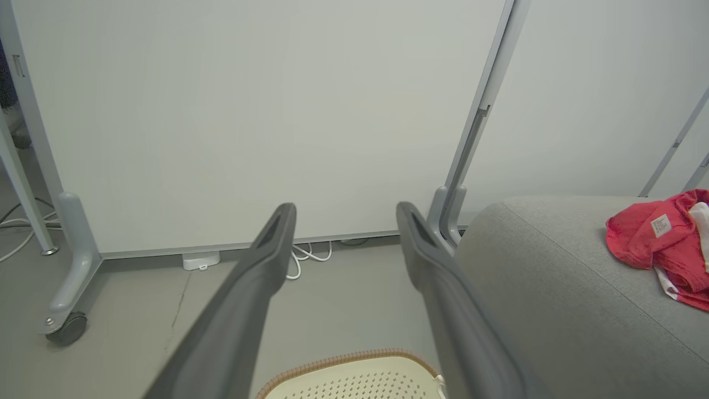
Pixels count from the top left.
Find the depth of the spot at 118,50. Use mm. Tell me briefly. The depth of the spot at 118,50 is 458mm.
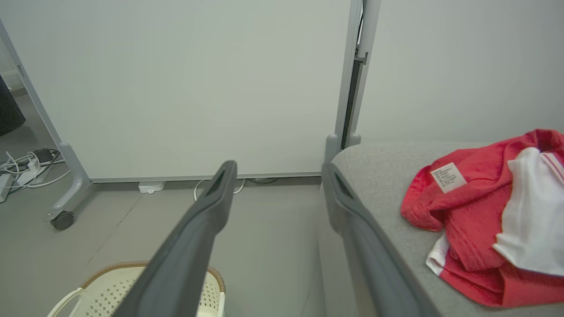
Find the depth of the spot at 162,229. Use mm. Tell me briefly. The depth of the spot at 162,229 is 697mm.
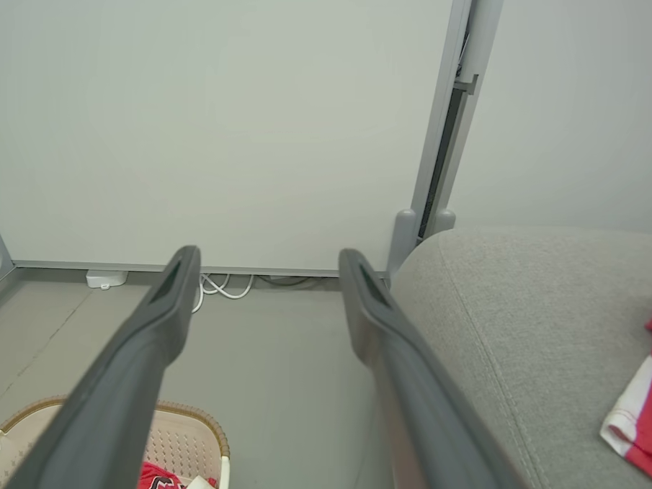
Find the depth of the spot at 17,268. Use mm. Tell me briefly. The depth of the spot at 17,268 is 835mm.
